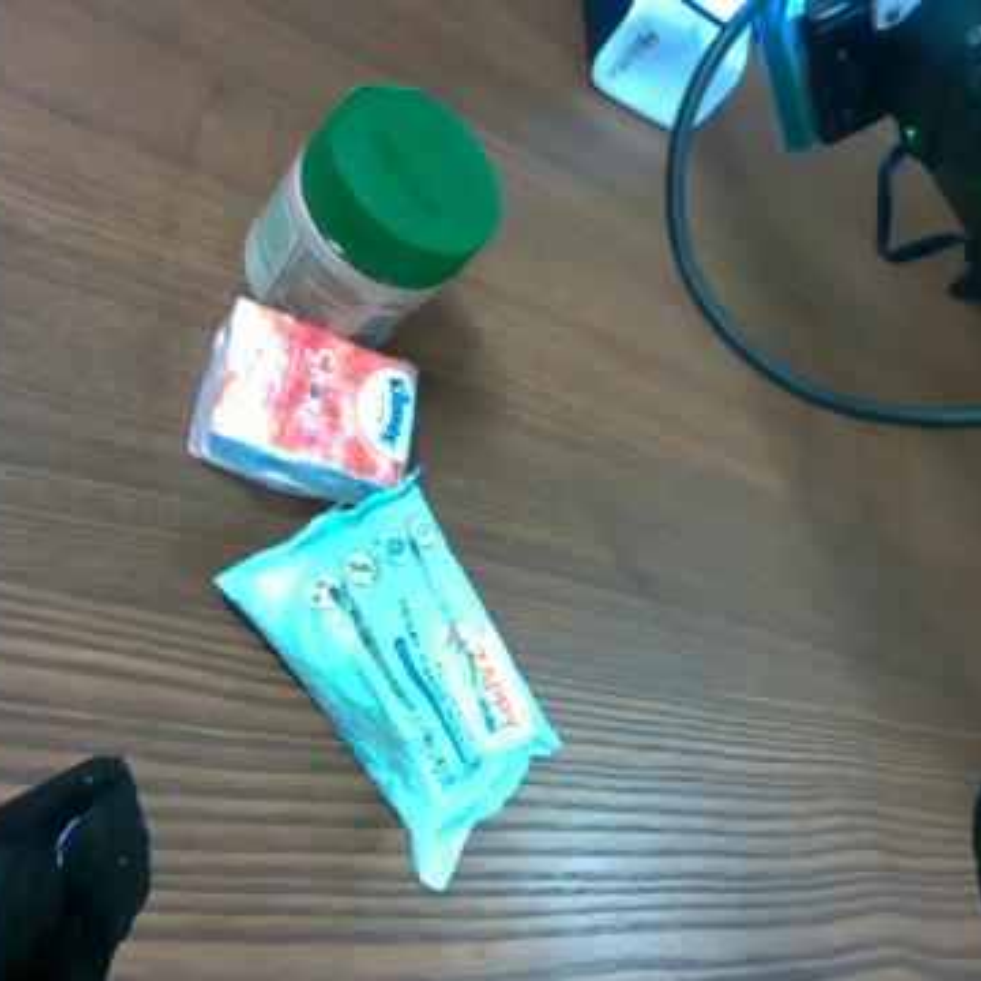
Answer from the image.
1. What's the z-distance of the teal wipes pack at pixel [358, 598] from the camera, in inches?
about 11.5 in
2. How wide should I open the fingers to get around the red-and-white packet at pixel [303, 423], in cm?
about 7.1 cm
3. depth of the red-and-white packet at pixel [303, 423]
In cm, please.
about 30.2 cm
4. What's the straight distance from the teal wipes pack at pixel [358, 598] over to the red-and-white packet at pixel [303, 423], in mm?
about 63 mm
